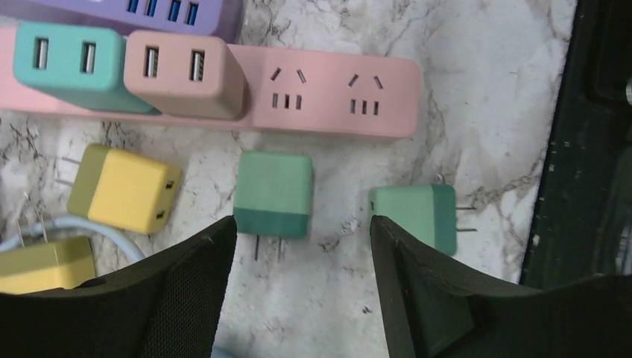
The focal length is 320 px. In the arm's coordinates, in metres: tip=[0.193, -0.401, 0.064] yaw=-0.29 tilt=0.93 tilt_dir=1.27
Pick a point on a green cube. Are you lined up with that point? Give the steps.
Green cube: pixel (275, 182)
Going straight down, the gripper lands at: (303, 220)
Gap right in the picture ≈ -0.015 m
Gap up in the picture ≈ 0.021 m
Picture right, in the arm's axes = (cos(yaw), sin(yaw)) = (cos(-0.29), sin(-0.29)) = (0.958, -0.286)
Picture up, in the arm's axes = (-sin(yaw), cos(yaw)) = (0.286, 0.958)
Move = gap right · picture right + gap up · picture up = -0.015 · (0.958, -0.286) + 0.021 · (0.286, 0.958) = (-0.008, 0.024) m
Target = tip + move = (0.193, -0.401) + (-0.008, 0.024) = (0.185, -0.377) m
Distance to move = √((-0.008)² + 0.024²) = 0.025 m
Lined up (within 0.02 m)? 0.025 ≥ 0.02, so no
